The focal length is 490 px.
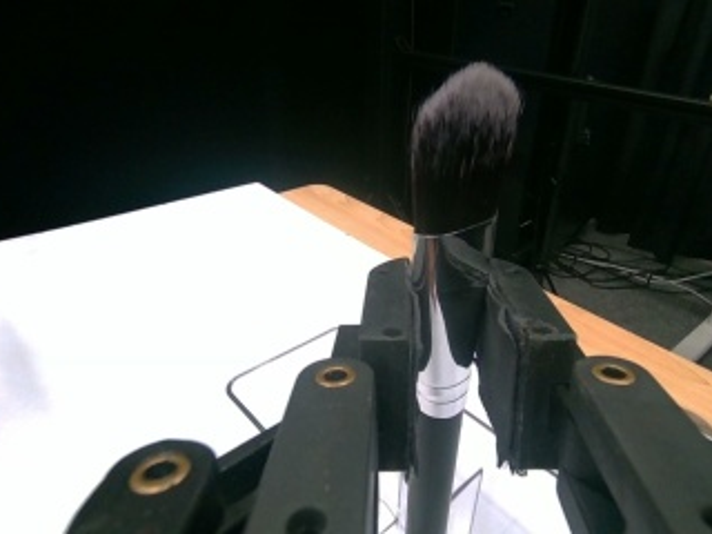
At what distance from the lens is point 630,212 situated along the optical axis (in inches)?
73.67

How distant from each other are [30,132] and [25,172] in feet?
0.249

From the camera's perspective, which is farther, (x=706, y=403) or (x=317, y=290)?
(x=317, y=290)

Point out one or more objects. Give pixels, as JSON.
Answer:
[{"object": "makeup brush", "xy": [463, 134]}]

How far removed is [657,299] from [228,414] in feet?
5.788

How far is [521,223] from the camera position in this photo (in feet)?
5.343

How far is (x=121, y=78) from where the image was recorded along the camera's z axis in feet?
3.377

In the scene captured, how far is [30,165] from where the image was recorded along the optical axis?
973 millimetres

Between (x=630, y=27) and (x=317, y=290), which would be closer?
(x=317, y=290)

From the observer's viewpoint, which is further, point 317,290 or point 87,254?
point 87,254

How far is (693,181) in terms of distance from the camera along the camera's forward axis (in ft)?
5.271

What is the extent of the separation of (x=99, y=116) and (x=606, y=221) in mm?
1822

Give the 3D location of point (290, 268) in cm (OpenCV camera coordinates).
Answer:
(-6.2, 0.1, 47.6)

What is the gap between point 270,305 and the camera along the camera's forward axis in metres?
0.420

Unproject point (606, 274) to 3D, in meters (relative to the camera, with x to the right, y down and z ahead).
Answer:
(0.970, 0.030, 1.786)

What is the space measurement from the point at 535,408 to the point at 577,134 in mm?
1557

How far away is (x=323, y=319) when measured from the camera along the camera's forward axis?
403 millimetres

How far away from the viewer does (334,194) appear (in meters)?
0.685
